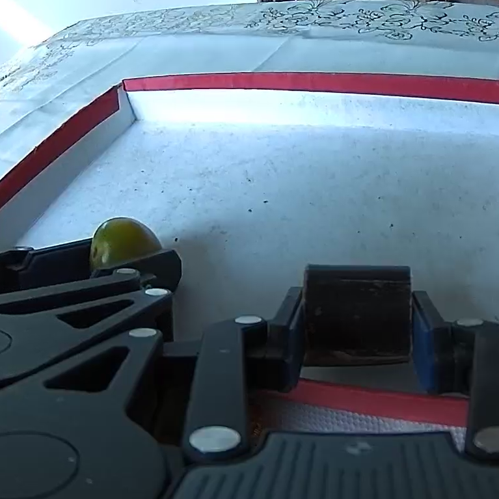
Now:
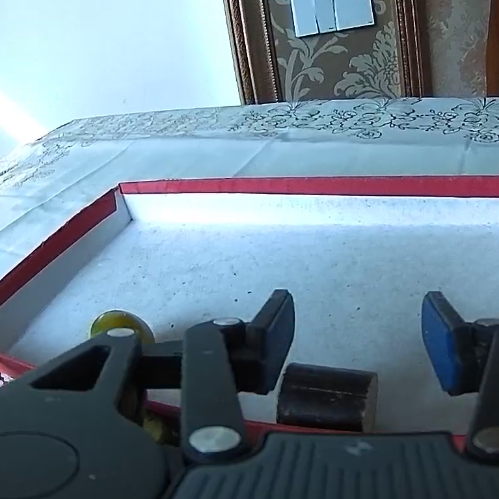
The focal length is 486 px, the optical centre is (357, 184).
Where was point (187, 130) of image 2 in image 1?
[200, 27]
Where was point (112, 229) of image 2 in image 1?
[113, 131]
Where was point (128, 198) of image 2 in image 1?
[132, 96]
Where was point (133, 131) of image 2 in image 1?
[142, 29]
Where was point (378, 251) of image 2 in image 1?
[413, 160]
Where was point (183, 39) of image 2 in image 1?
out of view
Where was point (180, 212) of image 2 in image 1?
[190, 110]
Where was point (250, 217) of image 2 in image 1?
[268, 117]
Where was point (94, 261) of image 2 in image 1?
[92, 165]
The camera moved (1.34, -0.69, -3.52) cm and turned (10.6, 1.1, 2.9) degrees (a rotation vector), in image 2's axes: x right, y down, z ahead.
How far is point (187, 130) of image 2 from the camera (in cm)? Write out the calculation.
In image 1: (200, 27)
Lens distortion: too large to triangulate
Depth by eye ≈ 61.1 cm
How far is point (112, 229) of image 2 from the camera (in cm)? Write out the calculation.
In image 1: (113, 131)
Lens distortion: too large to triangulate
Depth by eye ≈ 35.5 cm
